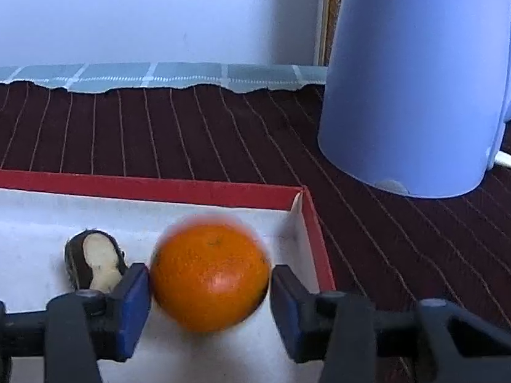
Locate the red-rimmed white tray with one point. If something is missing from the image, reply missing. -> (79,181)
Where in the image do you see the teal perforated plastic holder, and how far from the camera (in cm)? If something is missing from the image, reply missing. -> missing
